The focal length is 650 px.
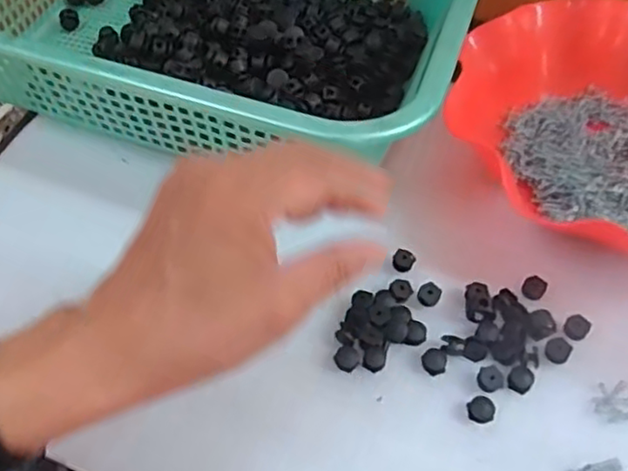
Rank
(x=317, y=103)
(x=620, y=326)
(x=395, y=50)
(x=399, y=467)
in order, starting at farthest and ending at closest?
1. (x=395, y=50)
2. (x=317, y=103)
3. (x=620, y=326)
4. (x=399, y=467)

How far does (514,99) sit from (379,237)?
16.9 cm

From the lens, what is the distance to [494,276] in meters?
0.426

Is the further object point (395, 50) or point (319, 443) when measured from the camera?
point (395, 50)

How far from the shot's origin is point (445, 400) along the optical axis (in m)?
0.381

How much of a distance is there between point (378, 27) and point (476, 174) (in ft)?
0.587

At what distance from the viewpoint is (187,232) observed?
0.760 ft

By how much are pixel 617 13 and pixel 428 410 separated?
13.13 inches

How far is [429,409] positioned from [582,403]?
0.274 feet

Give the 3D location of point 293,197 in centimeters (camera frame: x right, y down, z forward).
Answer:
(-0.8, -1.5, 24.4)

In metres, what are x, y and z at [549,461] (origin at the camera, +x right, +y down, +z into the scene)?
(0.121, 0.117, 0.362)

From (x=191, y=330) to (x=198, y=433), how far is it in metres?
0.135

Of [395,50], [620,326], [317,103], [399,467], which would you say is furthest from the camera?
[395,50]

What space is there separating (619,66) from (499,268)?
0.665ft

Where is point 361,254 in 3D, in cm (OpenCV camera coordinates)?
(1.9, 0.8, 28.1)

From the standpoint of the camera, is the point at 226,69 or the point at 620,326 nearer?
the point at 620,326

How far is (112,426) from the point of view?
0.331m

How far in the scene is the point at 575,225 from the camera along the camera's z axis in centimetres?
40.1

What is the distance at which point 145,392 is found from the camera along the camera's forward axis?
0.241m

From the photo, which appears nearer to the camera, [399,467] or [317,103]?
[399,467]

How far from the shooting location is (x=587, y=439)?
14.58 inches

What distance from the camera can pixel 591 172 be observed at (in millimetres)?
460

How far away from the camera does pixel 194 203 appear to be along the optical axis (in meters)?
0.232
